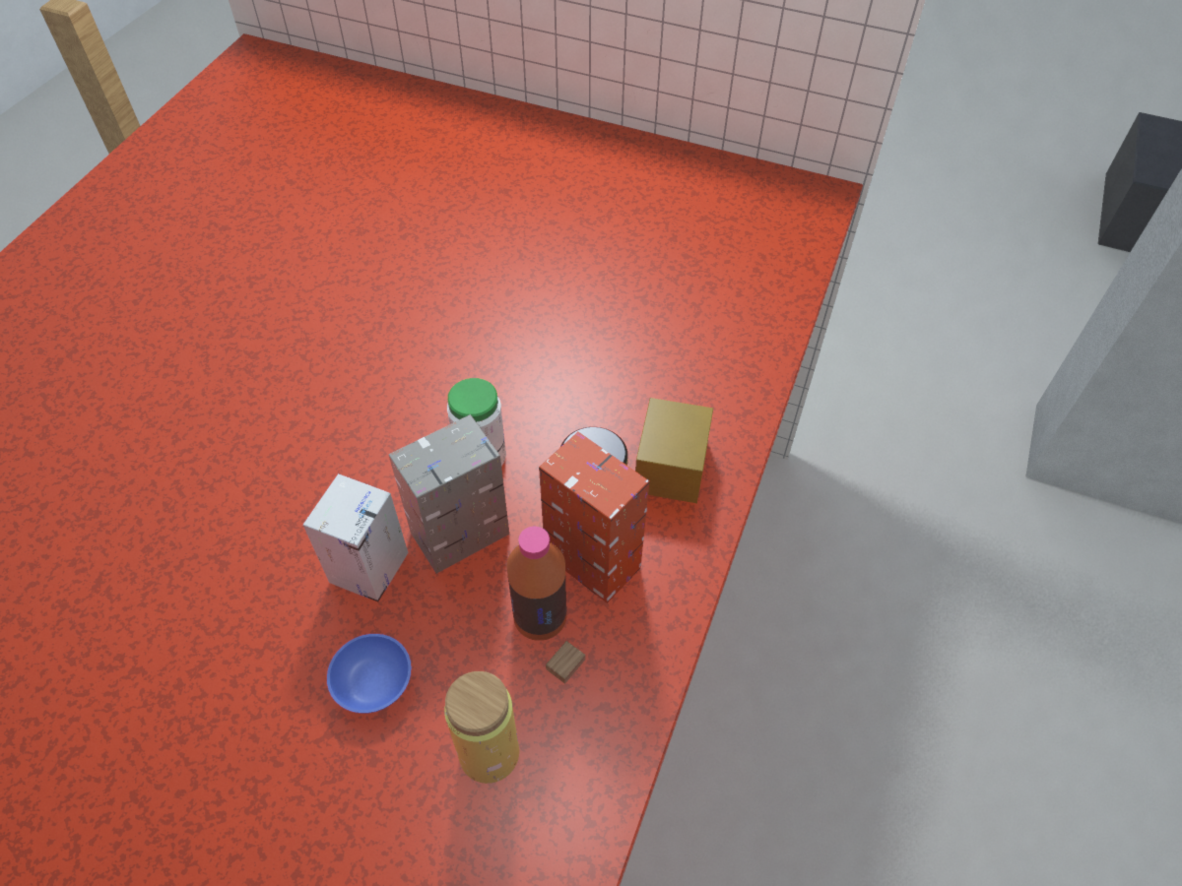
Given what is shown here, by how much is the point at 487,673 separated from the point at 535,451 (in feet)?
1.281

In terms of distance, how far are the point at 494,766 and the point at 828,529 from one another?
126.5 cm

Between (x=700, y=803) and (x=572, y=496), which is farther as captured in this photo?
(x=700, y=803)

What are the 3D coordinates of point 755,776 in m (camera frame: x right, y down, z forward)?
(0.296, 0.601, 1.716)

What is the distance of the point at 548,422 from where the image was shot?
48.56 inches

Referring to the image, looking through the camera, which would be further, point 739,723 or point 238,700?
point 739,723

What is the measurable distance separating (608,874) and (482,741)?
0.192m

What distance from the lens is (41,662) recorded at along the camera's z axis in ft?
3.394

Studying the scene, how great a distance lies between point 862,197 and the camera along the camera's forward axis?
154.2 cm

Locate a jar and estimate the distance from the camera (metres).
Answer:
(482,727), 0.843 metres

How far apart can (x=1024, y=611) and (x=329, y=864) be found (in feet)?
4.936

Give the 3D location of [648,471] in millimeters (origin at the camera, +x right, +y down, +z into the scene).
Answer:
(68, 33, 1127)

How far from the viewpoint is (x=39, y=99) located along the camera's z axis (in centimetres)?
291.5

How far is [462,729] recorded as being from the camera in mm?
844

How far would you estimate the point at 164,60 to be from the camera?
3.044 meters

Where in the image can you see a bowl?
(368, 673)

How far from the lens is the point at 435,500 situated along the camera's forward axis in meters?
0.994

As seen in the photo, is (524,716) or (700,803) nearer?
(524,716)

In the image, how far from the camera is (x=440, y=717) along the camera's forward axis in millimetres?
1001
